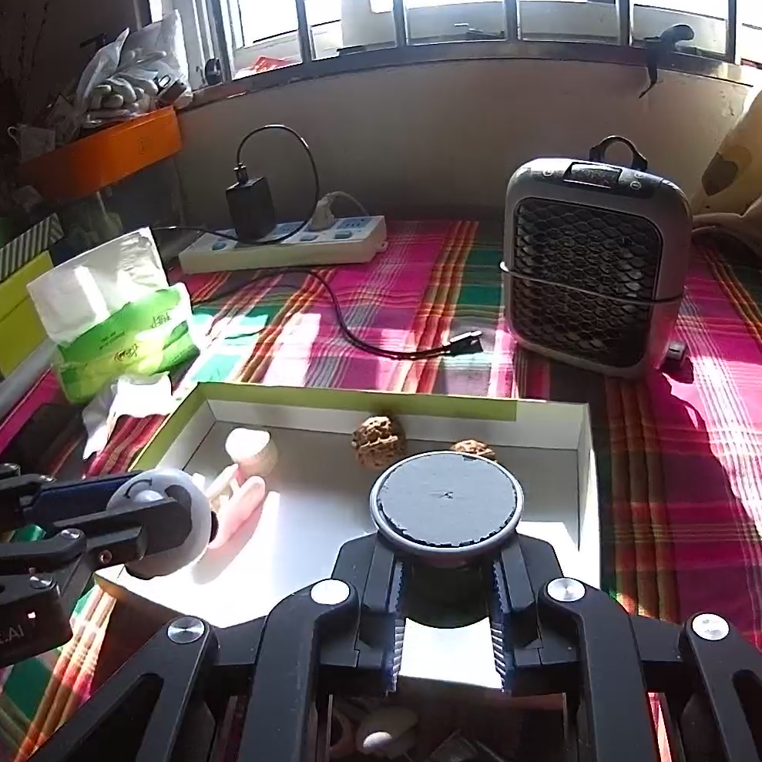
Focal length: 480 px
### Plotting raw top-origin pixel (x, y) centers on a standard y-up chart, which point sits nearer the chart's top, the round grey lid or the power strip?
The round grey lid

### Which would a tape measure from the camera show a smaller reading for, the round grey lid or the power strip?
The round grey lid

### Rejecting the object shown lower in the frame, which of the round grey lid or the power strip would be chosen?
The power strip

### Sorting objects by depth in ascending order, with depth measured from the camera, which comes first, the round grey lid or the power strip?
The round grey lid

